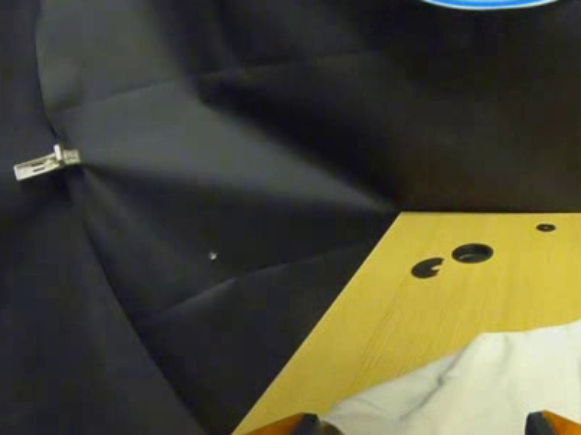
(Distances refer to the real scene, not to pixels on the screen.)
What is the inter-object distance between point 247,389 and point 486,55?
26.93 inches

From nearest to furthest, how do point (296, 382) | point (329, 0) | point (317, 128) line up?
point (296, 382)
point (329, 0)
point (317, 128)

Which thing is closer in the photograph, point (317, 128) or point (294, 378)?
point (294, 378)

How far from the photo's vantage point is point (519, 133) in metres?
0.539

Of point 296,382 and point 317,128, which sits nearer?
point 296,382

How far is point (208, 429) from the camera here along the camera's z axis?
72.6cm

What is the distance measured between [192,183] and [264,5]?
1.020 ft

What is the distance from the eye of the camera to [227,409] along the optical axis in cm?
73.2

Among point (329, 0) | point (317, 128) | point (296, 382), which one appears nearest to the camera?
point (296, 382)

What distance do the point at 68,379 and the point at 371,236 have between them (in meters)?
0.543

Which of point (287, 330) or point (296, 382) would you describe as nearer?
point (296, 382)

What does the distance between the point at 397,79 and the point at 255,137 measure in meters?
0.238

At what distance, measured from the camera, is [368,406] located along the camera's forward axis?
0.332m

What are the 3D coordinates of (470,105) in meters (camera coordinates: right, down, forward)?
(0.226, -0.166, 0.545)

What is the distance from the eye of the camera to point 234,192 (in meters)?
0.711

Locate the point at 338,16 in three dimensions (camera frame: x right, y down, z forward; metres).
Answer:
(0.046, -0.291, 0.540)

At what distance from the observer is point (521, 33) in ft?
1.495

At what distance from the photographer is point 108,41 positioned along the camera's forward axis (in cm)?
61.1

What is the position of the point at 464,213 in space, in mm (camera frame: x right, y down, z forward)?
(267, -6, 675)

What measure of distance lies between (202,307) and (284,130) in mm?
342

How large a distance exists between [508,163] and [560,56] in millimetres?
186

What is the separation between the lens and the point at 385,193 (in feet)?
2.260

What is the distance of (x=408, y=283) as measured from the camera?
1.775 feet
